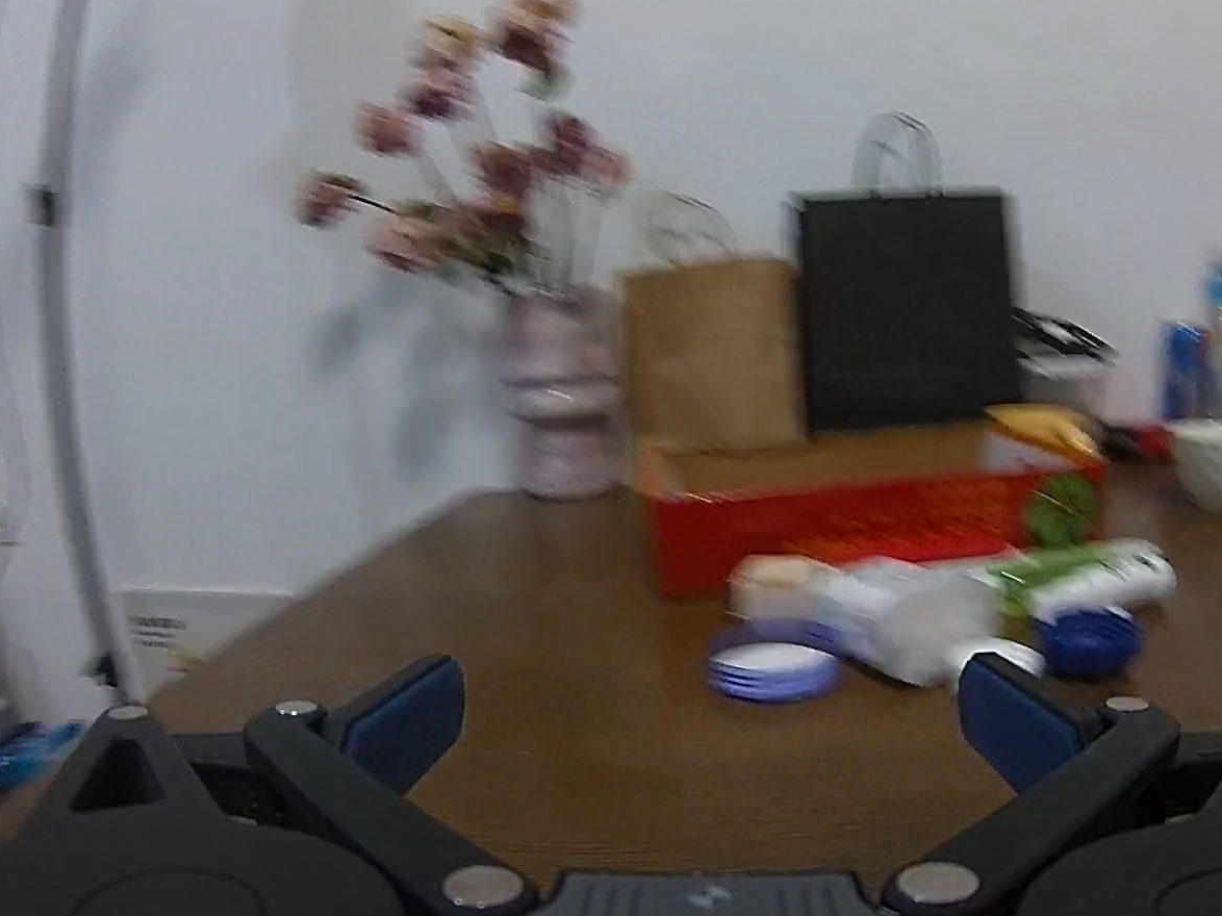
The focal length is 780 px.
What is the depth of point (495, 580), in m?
0.58
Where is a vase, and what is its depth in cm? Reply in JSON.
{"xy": [558, 339], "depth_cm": 84.0}
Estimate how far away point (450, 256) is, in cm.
80.9
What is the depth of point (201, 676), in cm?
39.8
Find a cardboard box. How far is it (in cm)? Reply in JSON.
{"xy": [963, 490], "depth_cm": 50.1}
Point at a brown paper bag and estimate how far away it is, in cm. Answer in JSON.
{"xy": [708, 330], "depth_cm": 88.9}
